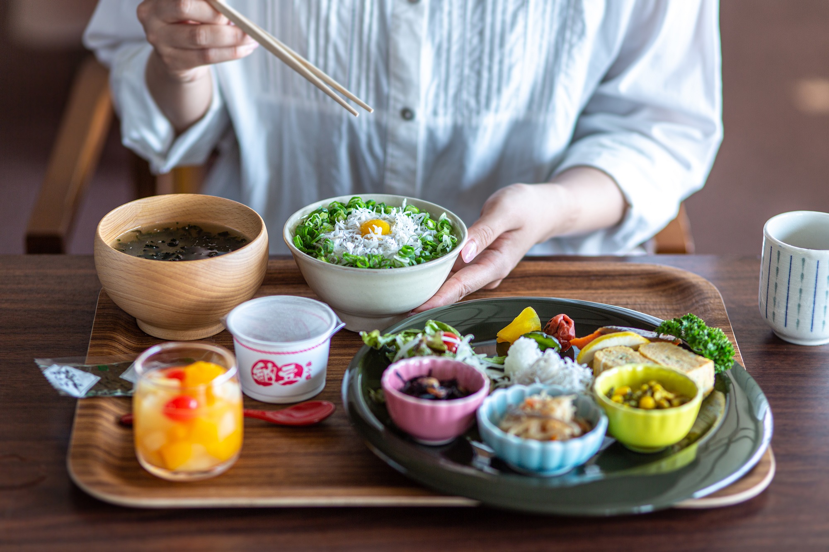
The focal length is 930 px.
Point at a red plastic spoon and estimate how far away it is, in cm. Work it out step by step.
Position in the image: (282, 415)
Edges: (118, 420), (335, 408)
Apparent span = sqrt((335 - 118)^2 + (420 - 408)^2) = 217 px
True span: about 13.8 cm
Distance = focal length * true span / apparent span = 930 * 13.8 / 217 = 59.1 cm
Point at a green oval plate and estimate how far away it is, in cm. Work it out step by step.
Position in the image: (584, 482)
Edges: (342, 399), (760, 456)
Apparent span = sqrt((760 - 342)^2 + (456 - 399)^2) = 422 px
True span: about 24.5 cm
Distance = focal length * true span / apparent span = 930 * 24.5 / 422 = 54.0 cm
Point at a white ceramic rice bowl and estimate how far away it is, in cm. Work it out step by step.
Position in the image: (374, 283)
Edges: (305, 280), (454, 262)
Apparent span = sqrt((454 - 305)^2 + (280 - 262)^2) = 150 px
True span: about 10.6 cm
Distance = focal length * true span / apparent span = 930 * 10.6 / 150 = 65.7 cm
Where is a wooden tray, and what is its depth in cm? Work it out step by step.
Position in the image: (336, 443)
Edges: (68, 463), (729, 324)
Apparent span = sqrt((729 - 68)^2 + (463 - 324)^2) = 675 px
True span: about 41.2 cm
Distance = focal length * true span / apparent span = 930 * 41.2 / 675 = 56.8 cm
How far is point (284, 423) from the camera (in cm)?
58.4
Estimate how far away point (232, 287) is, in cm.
64.3
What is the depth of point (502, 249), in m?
0.768
